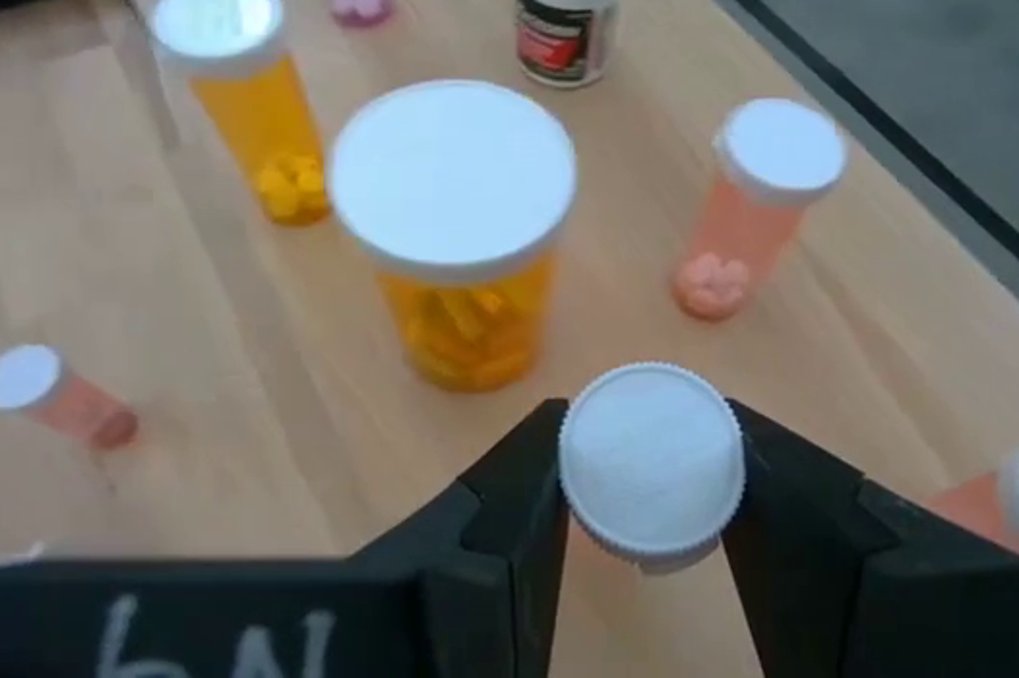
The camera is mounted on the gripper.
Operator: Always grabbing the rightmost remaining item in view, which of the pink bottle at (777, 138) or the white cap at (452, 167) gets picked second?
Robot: the white cap
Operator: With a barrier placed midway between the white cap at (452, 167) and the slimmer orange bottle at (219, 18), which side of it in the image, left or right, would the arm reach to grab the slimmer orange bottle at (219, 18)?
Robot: left
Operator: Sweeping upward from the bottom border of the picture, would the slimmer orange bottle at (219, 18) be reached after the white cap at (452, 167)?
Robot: yes
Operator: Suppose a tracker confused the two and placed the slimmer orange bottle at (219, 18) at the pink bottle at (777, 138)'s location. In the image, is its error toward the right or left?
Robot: right
